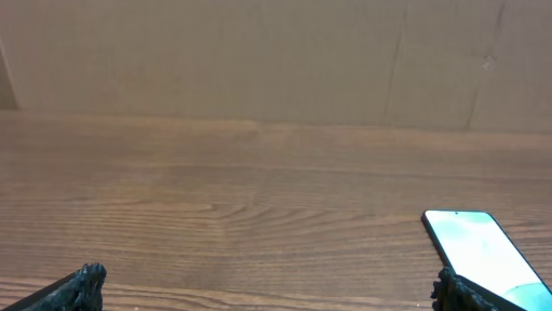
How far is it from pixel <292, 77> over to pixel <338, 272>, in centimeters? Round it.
36 cm.
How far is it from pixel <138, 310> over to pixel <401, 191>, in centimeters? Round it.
32 cm.
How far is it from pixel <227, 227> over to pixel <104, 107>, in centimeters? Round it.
40 cm.
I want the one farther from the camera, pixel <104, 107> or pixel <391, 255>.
Pixel <104, 107>.
